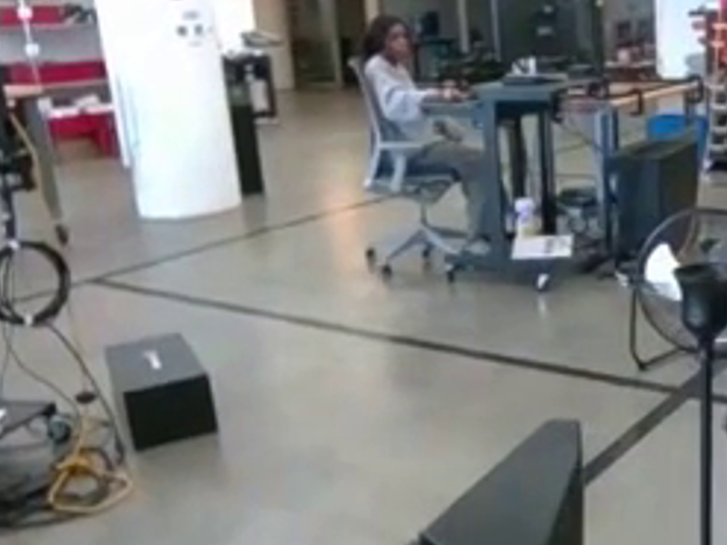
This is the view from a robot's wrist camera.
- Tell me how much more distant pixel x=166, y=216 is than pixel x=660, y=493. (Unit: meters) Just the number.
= 3.5
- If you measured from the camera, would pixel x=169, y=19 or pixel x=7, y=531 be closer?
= pixel x=7, y=531
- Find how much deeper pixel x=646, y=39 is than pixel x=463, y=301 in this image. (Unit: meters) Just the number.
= 1.1
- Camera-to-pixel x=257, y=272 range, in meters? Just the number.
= 4.9
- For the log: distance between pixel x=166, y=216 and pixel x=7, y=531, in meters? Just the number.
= 3.3
